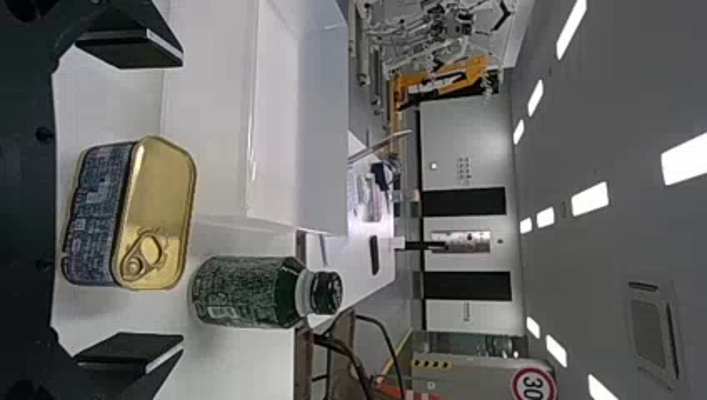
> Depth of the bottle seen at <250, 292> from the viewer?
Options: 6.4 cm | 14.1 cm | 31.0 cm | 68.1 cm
31.0 cm
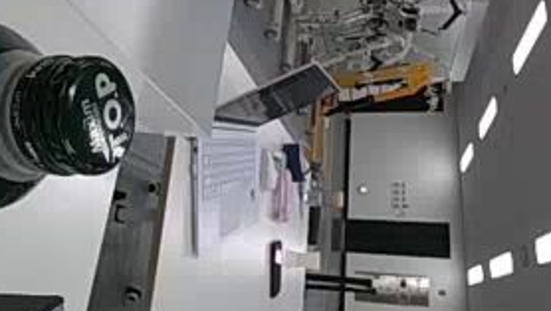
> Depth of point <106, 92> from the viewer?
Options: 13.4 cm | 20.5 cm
13.4 cm
